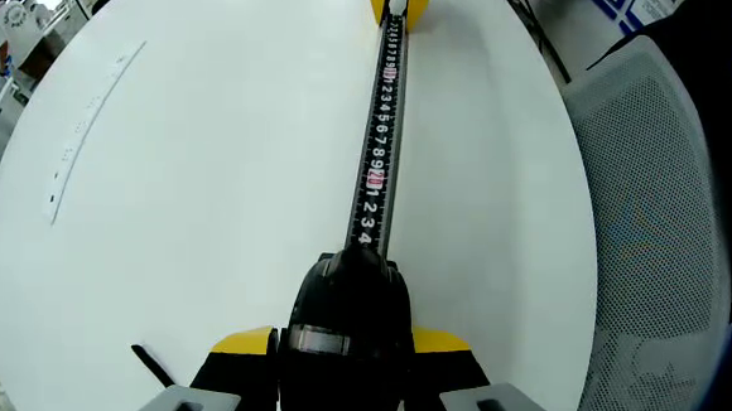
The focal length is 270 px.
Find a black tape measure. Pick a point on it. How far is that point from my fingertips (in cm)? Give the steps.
Where the fingertips would meet: at (359, 322), depth ≈ 11.6 cm
Black tape measure: at (371, 213), depth ≈ 17.1 cm
Forward = object depth - fingertip depth = 17.1 - 11.6 = 5.5 cm
Right of the fingertips ≈ 0.9 cm
Down from the fingertips ≈ -4.8 cm
Straight-line distance = √(forward² + right² + down²) = √(5.5² + 0.9² + (-4.8)²) = 7.4 cm
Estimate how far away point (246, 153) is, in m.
0.19
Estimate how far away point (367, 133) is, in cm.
19.4
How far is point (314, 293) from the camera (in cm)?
9.4
